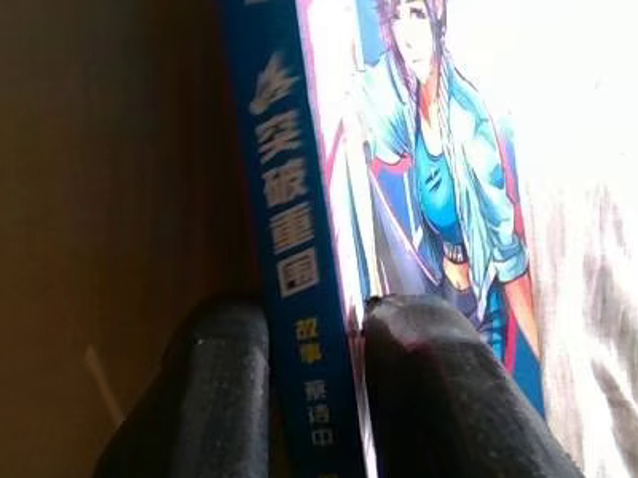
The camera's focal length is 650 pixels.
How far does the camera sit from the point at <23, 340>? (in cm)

9.1cm.

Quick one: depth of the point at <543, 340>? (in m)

0.226m.

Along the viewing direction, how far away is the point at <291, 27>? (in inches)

3.1in.

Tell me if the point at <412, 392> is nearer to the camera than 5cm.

Nope.

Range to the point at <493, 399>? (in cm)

6.4cm.

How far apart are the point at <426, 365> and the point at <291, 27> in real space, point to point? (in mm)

43mm.

